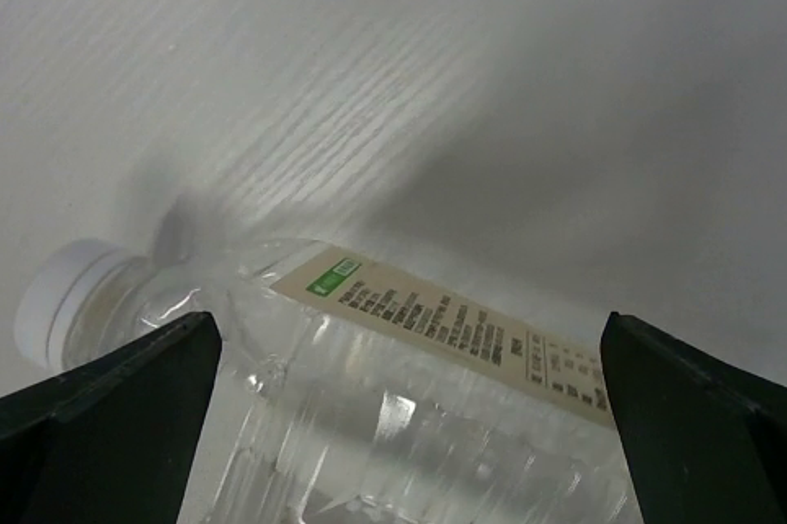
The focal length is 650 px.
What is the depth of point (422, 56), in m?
0.191
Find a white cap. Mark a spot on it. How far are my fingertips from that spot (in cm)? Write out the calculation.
Where the fingertips would meet: pixel (405, 327), depth ≈ 14.9 cm
White cap: pixel (49, 328), depth ≈ 17.4 cm
Forward = object depth - fingertip depth = 17.4 - 14.9 = 2.5 cm
Right of the fingertips ≈ -9.7 cm
Down from the fingertips ≈ 0.4 cm
Distance = √(forward² + right² + down²) = √(2.5² + (-9.7)² + 0.4²) = 10.0 cm
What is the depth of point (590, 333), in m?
0.201
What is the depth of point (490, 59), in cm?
18.7
